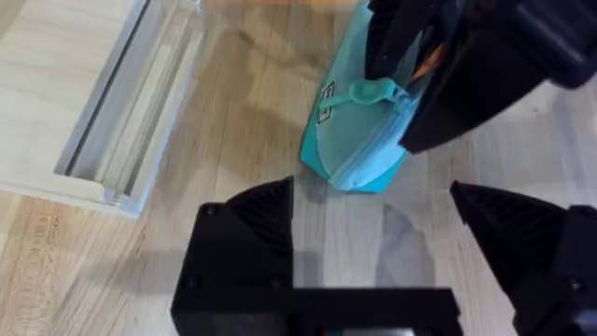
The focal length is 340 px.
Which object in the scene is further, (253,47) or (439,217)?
(253,47)

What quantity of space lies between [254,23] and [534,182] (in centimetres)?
30.5

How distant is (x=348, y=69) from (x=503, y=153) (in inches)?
7.19

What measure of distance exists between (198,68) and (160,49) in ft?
0.130

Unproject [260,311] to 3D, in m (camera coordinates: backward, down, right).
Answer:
(-0.107, 0.044, -0.011)

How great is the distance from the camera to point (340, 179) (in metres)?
0.248

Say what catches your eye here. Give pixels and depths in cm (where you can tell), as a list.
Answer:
- bag (359, 140): 23.1 cm
- clear box (122, 111)

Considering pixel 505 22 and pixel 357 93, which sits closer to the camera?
pixel 505 22

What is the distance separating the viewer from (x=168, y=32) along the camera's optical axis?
276 millimetres

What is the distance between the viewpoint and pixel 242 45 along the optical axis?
321 mm

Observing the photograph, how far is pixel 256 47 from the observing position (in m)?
0.322

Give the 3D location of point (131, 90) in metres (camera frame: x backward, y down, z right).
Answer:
(-0.255, -0.061, -0.124)

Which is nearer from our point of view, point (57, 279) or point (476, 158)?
point (57, 279)

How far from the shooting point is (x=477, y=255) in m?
0.286

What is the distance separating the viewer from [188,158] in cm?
27.8

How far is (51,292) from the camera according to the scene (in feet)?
0.769

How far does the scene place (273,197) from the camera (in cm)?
17.2

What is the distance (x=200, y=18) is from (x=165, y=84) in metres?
0.068
